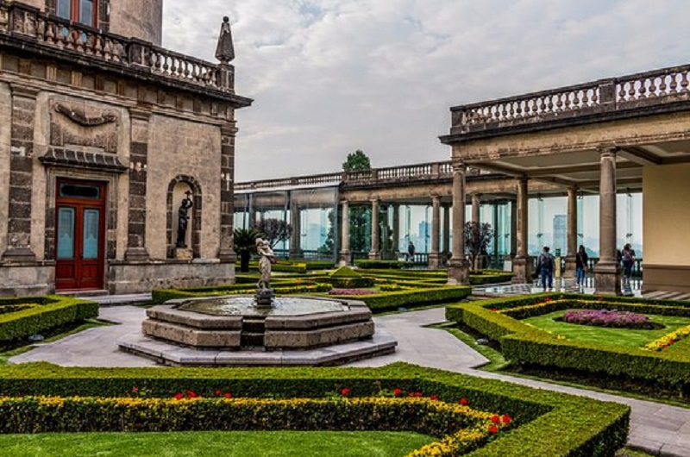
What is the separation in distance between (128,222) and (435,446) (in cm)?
1528

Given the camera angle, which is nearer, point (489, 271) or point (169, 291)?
point (169, 291)

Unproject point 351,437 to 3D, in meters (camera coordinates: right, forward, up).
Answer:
(0.07, 5.72, -2.16)

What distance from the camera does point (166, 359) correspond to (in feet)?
28.0

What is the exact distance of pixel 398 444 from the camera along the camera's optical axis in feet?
18.1

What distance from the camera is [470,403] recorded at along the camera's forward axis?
5980mm

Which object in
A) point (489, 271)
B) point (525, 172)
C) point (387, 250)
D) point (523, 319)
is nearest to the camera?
point (523, 319)

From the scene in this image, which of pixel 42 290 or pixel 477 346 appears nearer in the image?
pixel 477 346

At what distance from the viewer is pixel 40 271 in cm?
1554

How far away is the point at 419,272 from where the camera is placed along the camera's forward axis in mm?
26625

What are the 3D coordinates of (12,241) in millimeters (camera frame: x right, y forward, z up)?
(-9028, 15055, -340)

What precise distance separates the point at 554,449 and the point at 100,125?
1645cm

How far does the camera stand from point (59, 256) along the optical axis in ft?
54.2

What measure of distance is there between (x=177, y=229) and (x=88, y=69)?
5807 mm

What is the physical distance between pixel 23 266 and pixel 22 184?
2.30 meters

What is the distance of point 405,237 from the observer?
146 ft

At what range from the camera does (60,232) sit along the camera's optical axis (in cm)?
1659

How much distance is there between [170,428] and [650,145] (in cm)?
1665

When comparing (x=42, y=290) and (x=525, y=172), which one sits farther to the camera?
(x=525, y=172)

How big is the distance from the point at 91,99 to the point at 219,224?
238 inches

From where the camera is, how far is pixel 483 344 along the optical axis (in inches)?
430

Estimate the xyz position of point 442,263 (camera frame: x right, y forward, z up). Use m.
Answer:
(6.29, 35.97, -2.27)

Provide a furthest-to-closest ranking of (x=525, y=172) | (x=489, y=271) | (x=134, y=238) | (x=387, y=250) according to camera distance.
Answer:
(x=387, y=250), (x=489, y=271), (x=525, y=172), (x=134, y=238)
